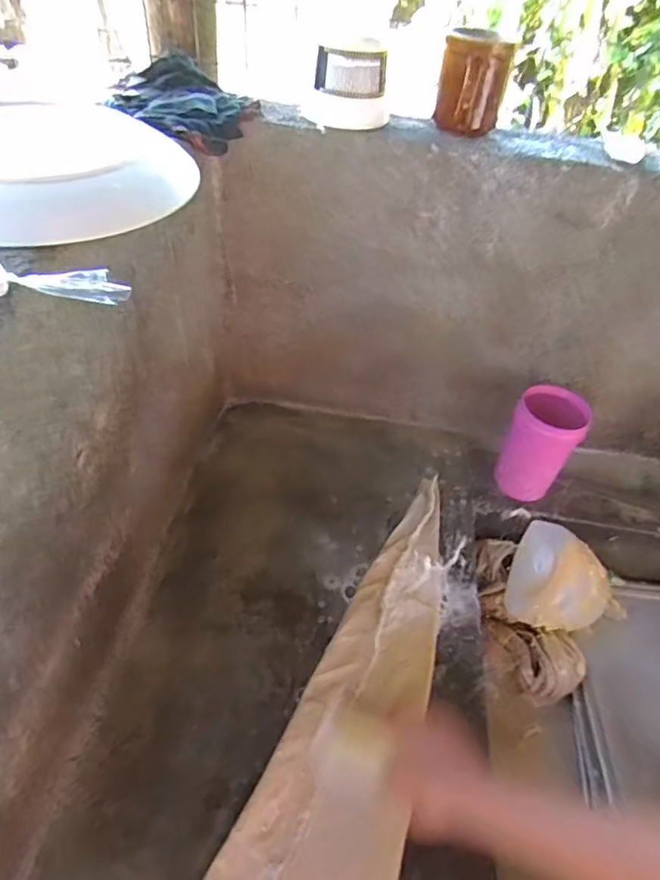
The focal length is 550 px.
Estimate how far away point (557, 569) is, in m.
0.705
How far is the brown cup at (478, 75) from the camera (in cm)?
56.4
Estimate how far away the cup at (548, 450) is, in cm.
73.1
